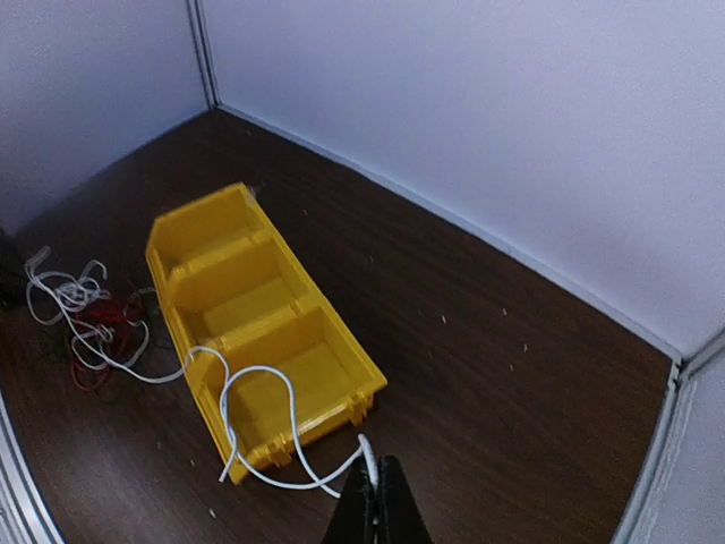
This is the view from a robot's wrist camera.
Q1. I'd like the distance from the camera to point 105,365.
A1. 42.6 centimetres

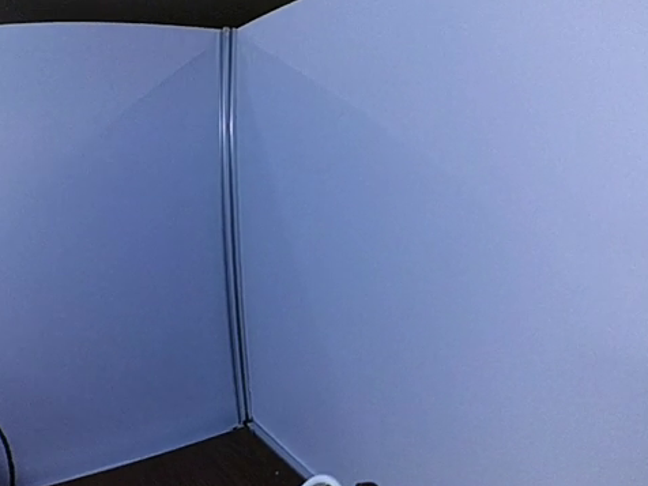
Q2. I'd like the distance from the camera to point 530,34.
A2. 43.2 centimetres

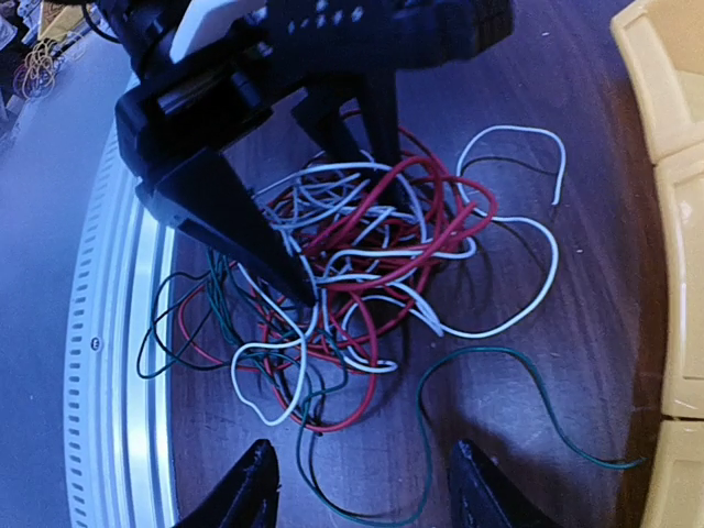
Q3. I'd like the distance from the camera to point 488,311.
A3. 17.1 centimetres

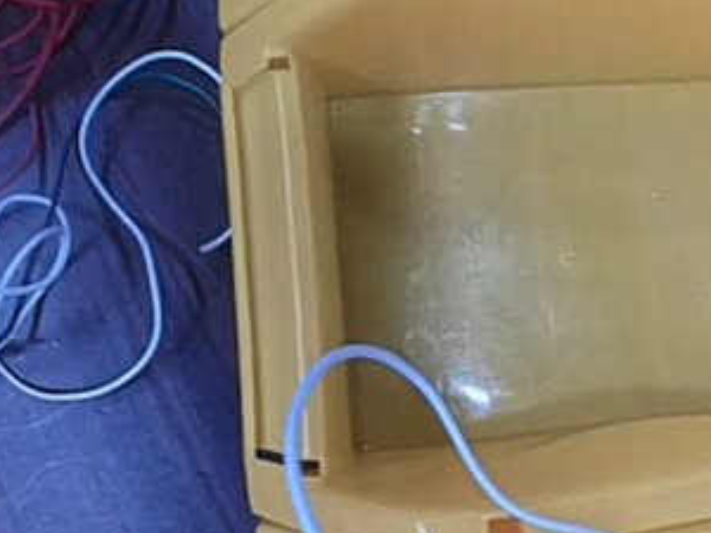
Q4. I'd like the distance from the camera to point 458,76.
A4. 21.1 centimetres

